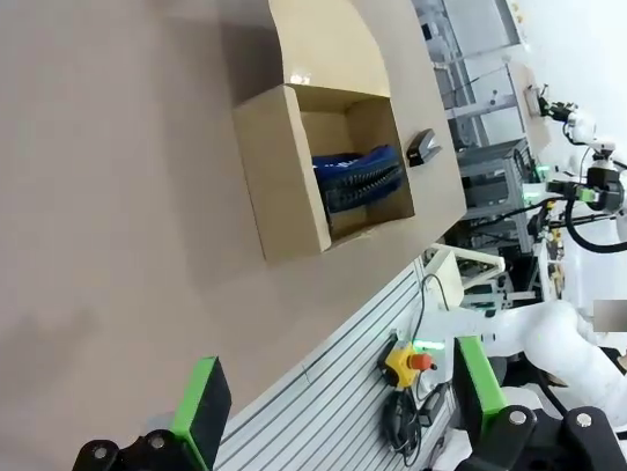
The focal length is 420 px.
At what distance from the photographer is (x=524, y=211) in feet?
7.504

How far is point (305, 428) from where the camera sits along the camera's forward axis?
0.698 metres

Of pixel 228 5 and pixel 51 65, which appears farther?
pixel 228 5

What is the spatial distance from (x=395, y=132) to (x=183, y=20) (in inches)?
13.26

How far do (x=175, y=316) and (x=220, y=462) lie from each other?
0.303 meters

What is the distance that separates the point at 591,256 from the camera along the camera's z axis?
2.162 metres

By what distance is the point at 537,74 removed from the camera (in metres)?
3.298

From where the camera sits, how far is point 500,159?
257.9 cm

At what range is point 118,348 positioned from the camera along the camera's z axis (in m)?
0.336

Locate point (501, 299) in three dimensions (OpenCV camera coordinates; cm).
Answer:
(120.4, 41.0, 249.3)

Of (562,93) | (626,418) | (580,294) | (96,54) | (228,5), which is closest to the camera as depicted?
(96,54)

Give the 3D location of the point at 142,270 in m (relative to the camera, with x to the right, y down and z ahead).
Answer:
(-0.158, 0.032, 0.367)

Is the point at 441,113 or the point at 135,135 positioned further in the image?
the point at 441,113

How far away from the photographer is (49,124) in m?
0.302

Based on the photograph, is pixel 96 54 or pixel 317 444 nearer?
pixel 96 54

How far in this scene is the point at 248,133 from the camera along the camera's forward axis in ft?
1.519

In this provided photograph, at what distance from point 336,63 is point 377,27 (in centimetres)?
36.7

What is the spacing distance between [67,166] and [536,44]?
405.0cm

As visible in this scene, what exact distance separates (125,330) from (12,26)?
0.968 feet

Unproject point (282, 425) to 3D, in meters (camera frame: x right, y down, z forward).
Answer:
(-0.054, 0.318, 0.657)

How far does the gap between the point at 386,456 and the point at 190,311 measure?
0.717 m

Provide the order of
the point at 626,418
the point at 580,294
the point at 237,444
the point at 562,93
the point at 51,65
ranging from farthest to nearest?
the point at 562,93 > the point at 580,294 > the point at 626,418 > the point at 237,444 > the point at 51,65

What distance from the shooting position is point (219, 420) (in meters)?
0.128
